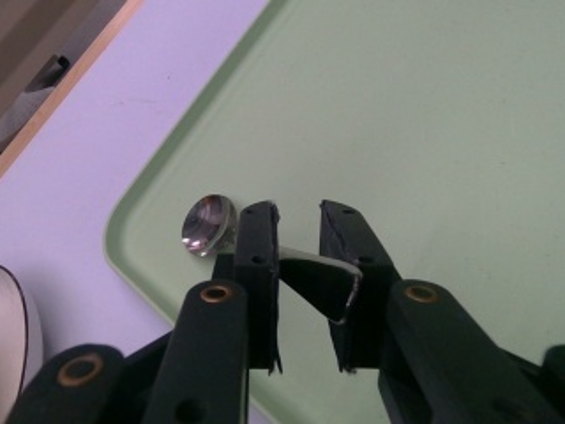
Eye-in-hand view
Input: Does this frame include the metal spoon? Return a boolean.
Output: True
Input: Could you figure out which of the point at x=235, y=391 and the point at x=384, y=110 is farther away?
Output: The point at x=384, y=110.
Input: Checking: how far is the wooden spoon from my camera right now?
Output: I can't answer that: there isn't a wooden spoon in the photo.
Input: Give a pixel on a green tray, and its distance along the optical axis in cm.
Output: x=449, y=133, 18.7 cm
